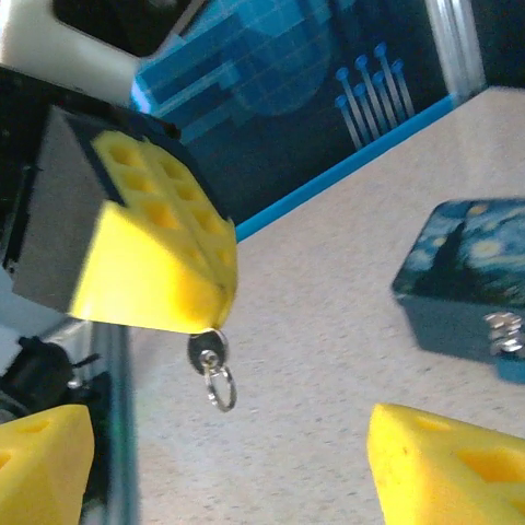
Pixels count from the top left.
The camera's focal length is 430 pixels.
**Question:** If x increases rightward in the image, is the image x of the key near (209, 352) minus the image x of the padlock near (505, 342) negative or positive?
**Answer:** negative

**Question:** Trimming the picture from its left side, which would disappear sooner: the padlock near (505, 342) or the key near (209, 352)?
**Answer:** the key

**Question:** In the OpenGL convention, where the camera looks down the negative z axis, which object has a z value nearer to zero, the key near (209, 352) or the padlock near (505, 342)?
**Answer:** the key

